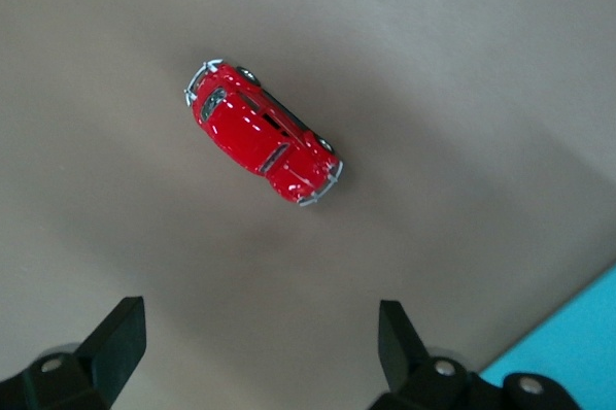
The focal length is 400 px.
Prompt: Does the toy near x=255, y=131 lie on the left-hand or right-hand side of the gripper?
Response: Easy: left.

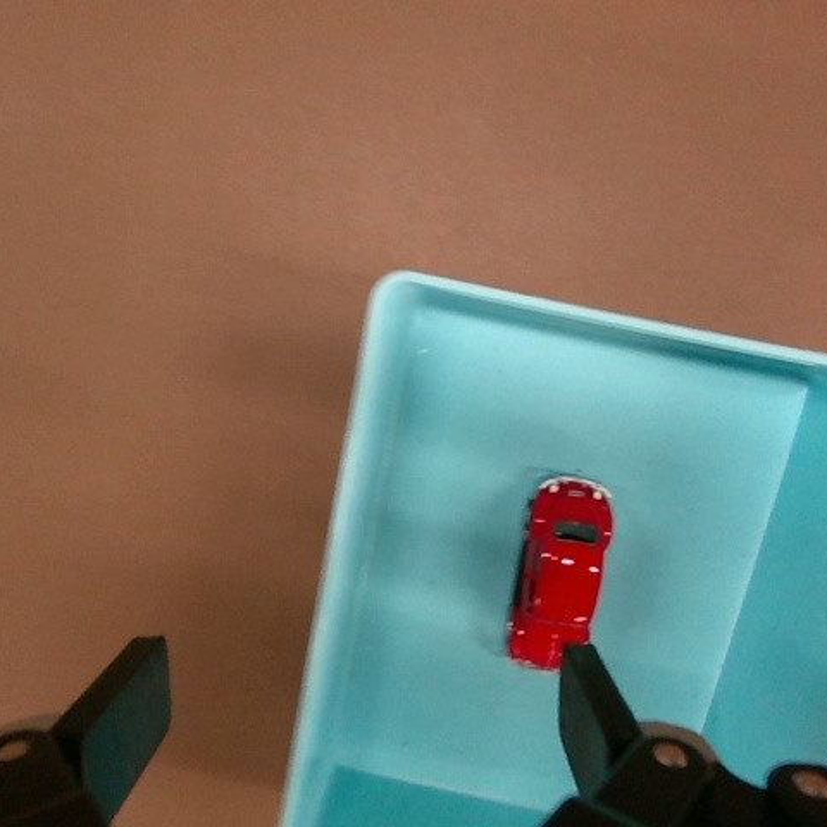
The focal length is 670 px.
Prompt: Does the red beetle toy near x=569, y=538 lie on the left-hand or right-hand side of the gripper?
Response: Easy: right.

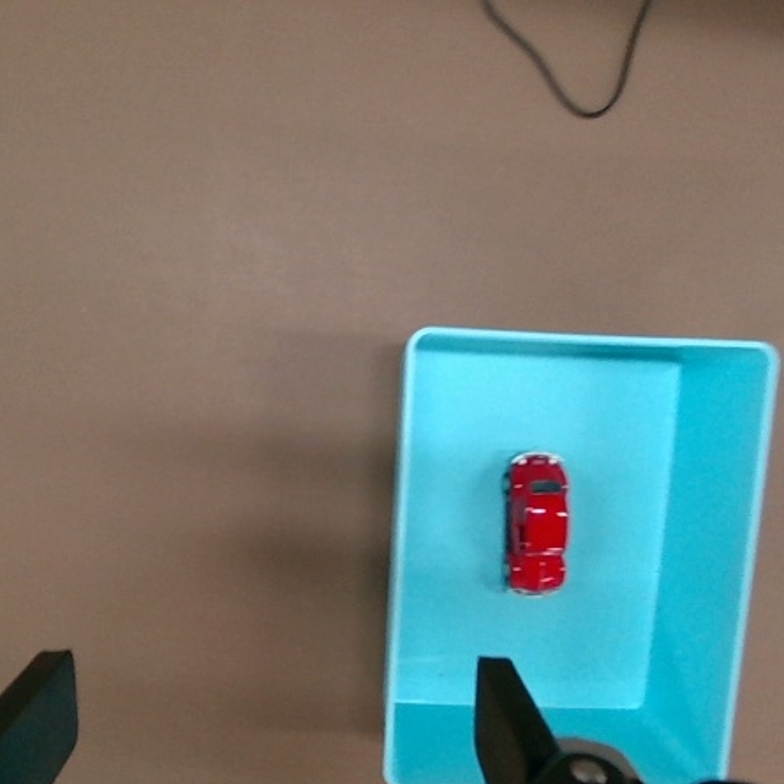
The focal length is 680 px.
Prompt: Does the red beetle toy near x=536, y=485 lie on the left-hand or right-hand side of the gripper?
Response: Easy: right.

